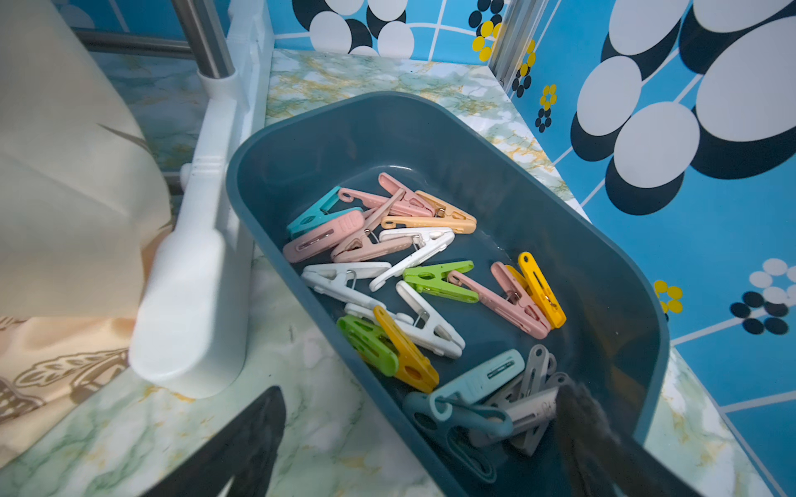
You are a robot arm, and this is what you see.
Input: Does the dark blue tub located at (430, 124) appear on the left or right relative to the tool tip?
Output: right
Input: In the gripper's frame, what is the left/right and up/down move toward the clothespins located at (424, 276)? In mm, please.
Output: 7 millimetres right, 23 millimetres down
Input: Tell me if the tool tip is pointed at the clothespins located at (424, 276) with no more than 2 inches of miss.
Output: yes
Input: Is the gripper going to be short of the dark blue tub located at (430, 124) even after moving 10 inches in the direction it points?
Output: no
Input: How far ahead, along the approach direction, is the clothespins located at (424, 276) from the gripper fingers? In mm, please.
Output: 109 millimetres
